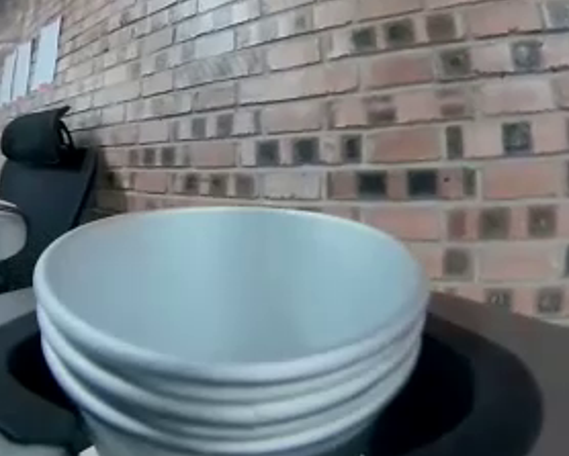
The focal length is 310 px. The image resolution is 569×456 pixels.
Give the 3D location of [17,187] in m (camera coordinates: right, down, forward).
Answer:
(-0.786, -0.070, 0.723)

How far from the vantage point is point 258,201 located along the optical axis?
55.9 cm

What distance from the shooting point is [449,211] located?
0.434m

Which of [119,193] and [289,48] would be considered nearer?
[289,48]

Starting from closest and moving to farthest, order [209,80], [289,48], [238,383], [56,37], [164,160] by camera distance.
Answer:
1. [238,383]
2. [289,48]
3. [209,80]
4. [164,160]
5. [56,37]

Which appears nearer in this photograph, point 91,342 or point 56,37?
point 91,342

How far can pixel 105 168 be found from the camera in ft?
2.432

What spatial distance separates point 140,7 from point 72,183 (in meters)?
0.508

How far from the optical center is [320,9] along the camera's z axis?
0.445 metres

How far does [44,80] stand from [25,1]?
74.2 centimetres

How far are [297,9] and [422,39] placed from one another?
22.9 cm

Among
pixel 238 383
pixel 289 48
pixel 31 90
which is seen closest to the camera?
pixel 238 383

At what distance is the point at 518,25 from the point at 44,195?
42.03 inches

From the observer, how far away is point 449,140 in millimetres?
414

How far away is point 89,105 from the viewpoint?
2.472ft

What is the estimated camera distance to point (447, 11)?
36.9 centimetres

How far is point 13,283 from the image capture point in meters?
0.650

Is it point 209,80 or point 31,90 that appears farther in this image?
point 31,90

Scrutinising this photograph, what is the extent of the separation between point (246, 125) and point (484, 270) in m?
0.453

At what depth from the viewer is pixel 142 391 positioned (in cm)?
5.6

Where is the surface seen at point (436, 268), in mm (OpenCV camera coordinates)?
(223, 67, 456)

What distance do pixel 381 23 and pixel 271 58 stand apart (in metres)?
0.205

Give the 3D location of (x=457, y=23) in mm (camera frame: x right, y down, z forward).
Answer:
(273, -283, 369)
